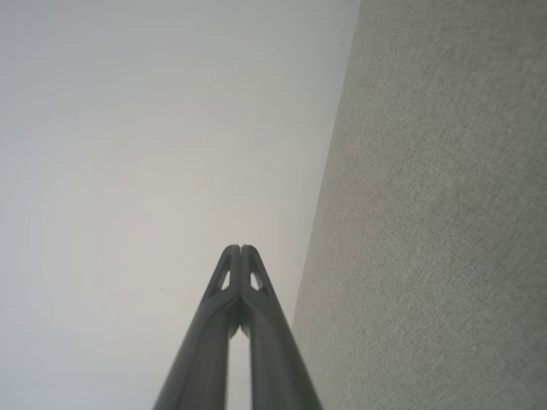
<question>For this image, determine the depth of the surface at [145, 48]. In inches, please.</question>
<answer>16.7 inches.</answer>
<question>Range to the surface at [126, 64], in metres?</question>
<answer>Depth: 0.426 metres.</answer>
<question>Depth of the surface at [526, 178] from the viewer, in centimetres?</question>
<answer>Somewhere near 13.4 centimetres.</answer>
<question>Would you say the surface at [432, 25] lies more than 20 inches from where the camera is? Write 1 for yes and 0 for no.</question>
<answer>0</answer>
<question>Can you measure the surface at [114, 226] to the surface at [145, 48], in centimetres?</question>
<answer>Just about 33.3 centimetres.</answer>
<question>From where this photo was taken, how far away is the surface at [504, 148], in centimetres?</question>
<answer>That's 14.4 centimetres.</answer>
